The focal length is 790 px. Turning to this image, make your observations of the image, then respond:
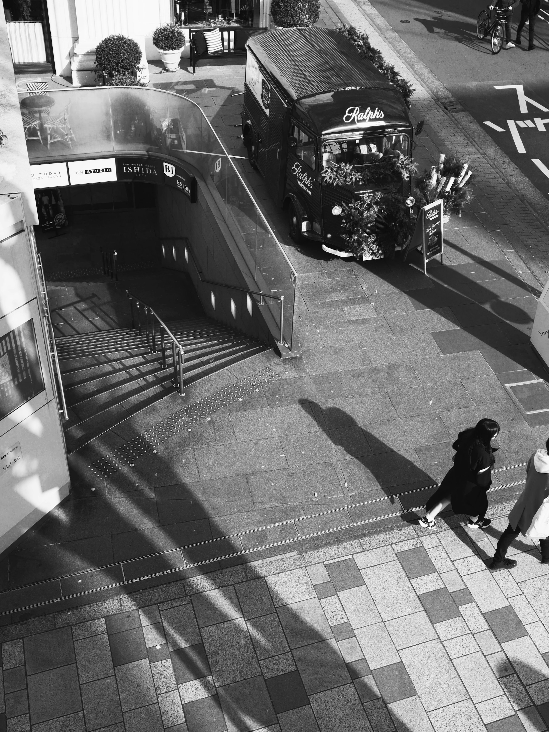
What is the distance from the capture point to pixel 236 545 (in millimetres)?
8173

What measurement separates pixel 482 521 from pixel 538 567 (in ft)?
2.36

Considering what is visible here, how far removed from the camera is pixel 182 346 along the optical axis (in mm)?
11681

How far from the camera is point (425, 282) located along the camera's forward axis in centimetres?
1201

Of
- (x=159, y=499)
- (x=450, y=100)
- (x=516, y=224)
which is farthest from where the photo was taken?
(x=450, y=100)

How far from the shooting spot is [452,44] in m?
19.9

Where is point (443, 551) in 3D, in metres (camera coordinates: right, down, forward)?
(1.78, 1.96, 8.25)

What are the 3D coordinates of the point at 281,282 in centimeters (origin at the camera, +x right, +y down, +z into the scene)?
(10, -112, 1050)

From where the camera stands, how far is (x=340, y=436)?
9.41 metres

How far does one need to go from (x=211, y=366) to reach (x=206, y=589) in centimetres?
360

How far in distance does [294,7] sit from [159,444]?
523 inches

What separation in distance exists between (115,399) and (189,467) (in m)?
1.50

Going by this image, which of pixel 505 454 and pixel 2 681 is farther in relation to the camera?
pixel 505 454

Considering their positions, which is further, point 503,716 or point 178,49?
point 178,49

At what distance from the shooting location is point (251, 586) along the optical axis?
7.81 m

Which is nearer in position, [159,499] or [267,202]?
[159,499]

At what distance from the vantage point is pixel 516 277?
12220 mm

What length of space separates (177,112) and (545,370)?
806 cm

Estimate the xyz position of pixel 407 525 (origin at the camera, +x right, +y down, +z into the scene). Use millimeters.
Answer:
(1441, 1725, 8497)

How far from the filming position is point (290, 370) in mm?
10288

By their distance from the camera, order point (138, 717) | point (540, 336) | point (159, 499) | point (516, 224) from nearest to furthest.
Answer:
point (138, 717) < point (159, 499) < point (540, 336) < point (516, 224)

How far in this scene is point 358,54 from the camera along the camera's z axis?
1362 centimetres

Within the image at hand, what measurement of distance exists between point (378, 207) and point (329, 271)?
1234mm
